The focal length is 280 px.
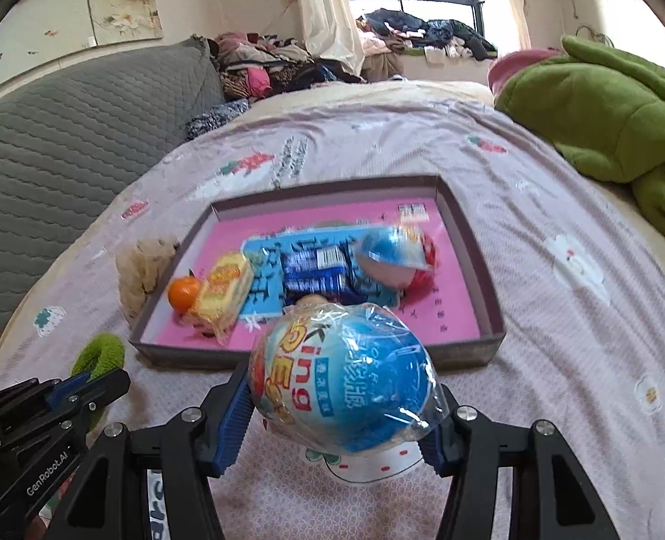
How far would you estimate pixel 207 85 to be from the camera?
1193 millimetres

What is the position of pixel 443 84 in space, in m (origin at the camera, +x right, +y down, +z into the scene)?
(0.523, -0.889, 1.056)

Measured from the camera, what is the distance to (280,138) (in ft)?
1.927

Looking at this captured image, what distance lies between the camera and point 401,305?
0.216 meters

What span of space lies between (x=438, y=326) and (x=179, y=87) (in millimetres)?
1453

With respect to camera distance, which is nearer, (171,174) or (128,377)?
(128,377)

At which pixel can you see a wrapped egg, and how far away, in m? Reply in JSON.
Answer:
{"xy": [397, 258], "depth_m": 0.190}

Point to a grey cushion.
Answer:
(71,139)

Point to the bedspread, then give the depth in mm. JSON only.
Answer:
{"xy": [539, 378], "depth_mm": 143}

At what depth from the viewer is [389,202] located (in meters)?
0.322

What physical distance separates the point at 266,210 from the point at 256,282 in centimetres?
12.5

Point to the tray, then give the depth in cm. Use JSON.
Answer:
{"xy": [470, 250], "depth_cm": 22.4}

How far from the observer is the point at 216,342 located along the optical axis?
22.1 cm

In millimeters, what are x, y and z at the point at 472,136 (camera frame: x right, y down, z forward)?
(263, -255, 442)

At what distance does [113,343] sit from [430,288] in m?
0.248

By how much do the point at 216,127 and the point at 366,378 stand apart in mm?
1269

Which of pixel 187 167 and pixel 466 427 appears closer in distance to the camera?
pixel 466 427

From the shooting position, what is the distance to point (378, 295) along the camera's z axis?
0.744ft

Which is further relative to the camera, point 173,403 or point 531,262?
point 531,262

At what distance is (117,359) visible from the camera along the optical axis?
0.144 meters

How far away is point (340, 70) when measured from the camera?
1.746 metres
